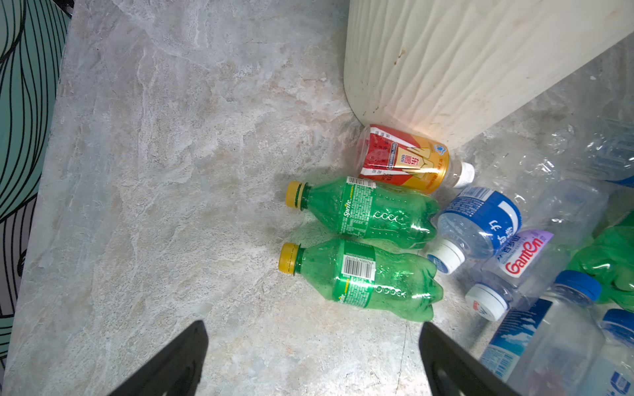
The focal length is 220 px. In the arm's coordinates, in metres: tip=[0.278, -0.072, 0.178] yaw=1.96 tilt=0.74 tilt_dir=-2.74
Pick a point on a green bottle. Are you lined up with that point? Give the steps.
Green bottle: pixel (360, 275)
Spot straight below the gripper: (311, 293)
Offset right in the picture ≈ 0.045 m
Offset up in the picture ≈ 0.019 m
Picture right, in the arm's axes = (cos(yaw), sin(yaw)) = (cos(1.96), sin(1.96)) = (-0.379, 0.925)
Picture up, in the arm's axes = (-sin(yaw), cos(yaw)) = (-0.925, -0.379)
Move = offset right × picture right + offset up × picture up = 0.045 × (-0.379, 0.925) + 0.019 × (-0.925, -0.379) = (-0.035, 0.034) m
Goal = tip + move = (0.278, -0.072) + (-0.035, 0.034) = (0.243, -0.038) m
Length of the move = √((-0.035)² + 0.034²) = 0.049 m
Lined up (within 0.02 m)? 0.049 ≥ 0.02, so no
